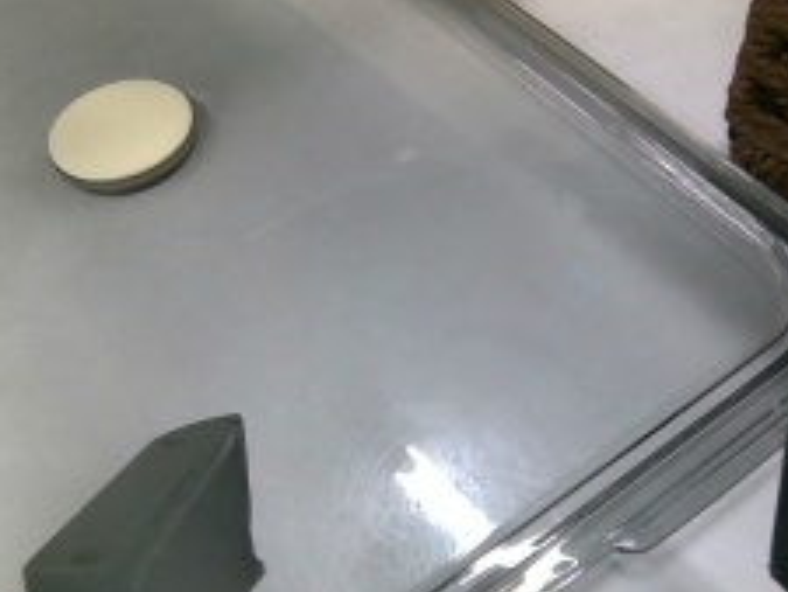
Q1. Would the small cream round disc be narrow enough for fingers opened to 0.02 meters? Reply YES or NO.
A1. NO

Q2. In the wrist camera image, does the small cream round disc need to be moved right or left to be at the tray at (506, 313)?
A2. Right

